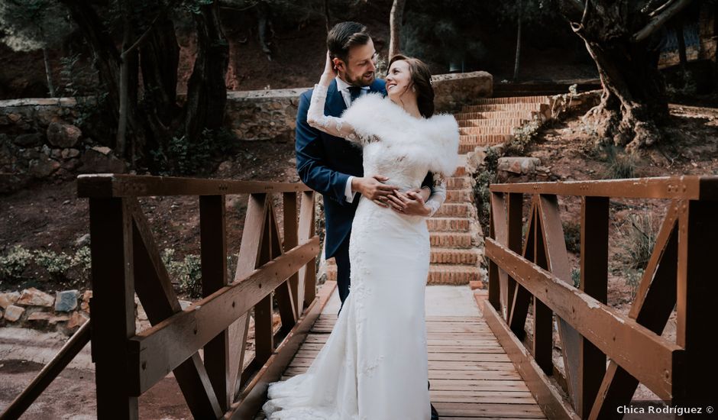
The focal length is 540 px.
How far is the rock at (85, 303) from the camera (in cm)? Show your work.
Edge pixels: (88, 290), (85, 313)
Physical span ≈ 29.0 cm
Span in pixels = √((88 - 85)² + (313 - 290)²) = 23 px
Distance from the camera = focal length × physical span / span in pixels = 540 × 29.0 / 23 = 680.9 cm
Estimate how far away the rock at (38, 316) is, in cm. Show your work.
Edge pixels: (27, 315), (53, 315)
Physical span ≈ 31.3 cm
Span in pixels = 53 - 27 = 26 px
Distance from the camera = focal length × physical span / span in pixels = 540 × 31.3 / 26 = 650.1 cm
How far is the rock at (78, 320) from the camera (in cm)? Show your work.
Edge pixels: (83, 312), (71, 330)
Physical span ≈ 25.6 cm
Span in pixels = √((83 - 71)² + (330 - 312)²) = 22 px
Distance from the camera = focal length × physical span / span in pixels = 540 × 25.6 / 22 = 628.4 cm
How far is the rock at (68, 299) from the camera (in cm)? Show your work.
Edge pixels: (54, 301), (77, 301)
Physical span ≈ 28.9 cm
Span in pixels = 77 - 54 = 23 px
Distance from the camera = focal length × physical span / span in pixels = 540 × 28.9 / 23 = 678.5 cm
